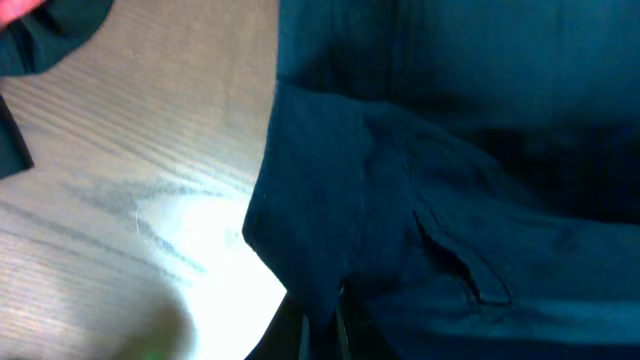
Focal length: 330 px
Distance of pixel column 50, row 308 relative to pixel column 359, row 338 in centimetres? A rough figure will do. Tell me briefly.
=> Best guess: 32cm.
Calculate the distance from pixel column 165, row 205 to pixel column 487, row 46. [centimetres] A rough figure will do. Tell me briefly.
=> Around 29cm, point to point.
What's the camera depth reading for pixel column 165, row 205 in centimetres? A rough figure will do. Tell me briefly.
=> Pixel column 165, row 205 sits about 27cm away.
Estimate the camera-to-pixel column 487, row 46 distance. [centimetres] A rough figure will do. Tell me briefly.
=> It's 26cm away.
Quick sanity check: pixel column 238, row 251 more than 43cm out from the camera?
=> No
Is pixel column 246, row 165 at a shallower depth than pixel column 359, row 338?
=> No
